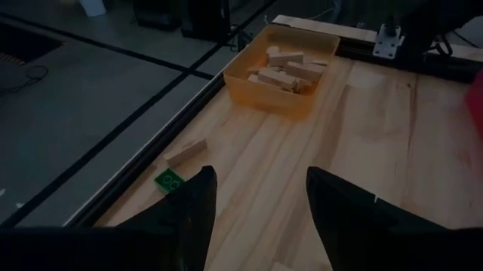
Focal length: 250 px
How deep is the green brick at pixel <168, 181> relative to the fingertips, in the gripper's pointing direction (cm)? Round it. 23 centimeters more.
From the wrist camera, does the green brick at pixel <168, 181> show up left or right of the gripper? Left, no doubt.
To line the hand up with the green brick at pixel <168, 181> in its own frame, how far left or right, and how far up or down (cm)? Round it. Go 12 centimeters left and 13 centimeters down.
